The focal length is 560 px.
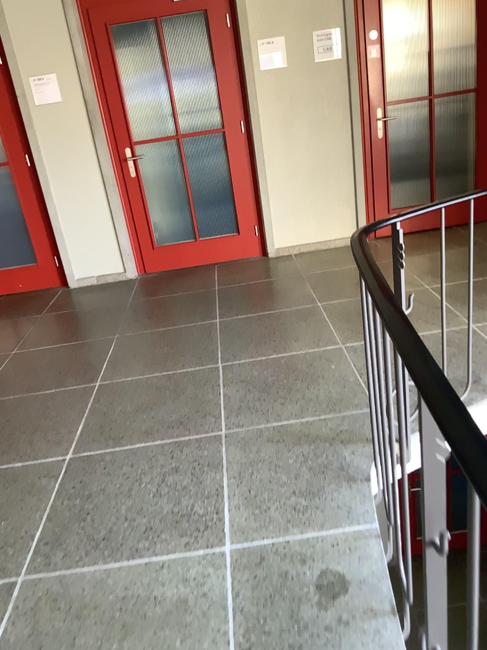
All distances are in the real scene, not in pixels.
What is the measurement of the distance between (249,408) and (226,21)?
3166 millimetres

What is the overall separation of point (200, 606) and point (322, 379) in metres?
1.38

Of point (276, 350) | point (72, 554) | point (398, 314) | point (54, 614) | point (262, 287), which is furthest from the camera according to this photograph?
point (262, 287)

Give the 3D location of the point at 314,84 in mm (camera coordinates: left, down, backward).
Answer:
(-569, -1915, -4426)

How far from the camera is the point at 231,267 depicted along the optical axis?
4768mm

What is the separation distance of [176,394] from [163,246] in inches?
95.0

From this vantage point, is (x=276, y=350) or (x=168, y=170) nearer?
(x=276, y=350)

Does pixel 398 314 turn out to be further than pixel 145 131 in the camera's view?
No

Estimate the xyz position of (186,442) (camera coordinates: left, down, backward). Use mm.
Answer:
(248, 514, -2453)

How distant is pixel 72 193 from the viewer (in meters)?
4.64

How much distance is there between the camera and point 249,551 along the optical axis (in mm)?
1811

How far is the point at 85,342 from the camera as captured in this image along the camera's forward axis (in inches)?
145

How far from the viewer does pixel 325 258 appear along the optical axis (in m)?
4.65

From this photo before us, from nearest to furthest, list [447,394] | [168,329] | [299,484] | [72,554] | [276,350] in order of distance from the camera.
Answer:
[447,394] → [72,554] → [299,484] → [276,350] → [168,329]

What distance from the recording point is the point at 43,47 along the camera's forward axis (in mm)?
4219

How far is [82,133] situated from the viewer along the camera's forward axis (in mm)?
4472

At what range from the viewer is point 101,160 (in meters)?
4.59

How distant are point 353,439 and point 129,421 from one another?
107 cm

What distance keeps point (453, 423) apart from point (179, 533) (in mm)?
1350

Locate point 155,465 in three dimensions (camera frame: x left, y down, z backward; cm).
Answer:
(36, 58, -232)

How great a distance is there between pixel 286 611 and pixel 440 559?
2.30 ft

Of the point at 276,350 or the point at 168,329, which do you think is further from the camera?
the point at 168,329

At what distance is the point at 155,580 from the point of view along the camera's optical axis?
176 centimetres
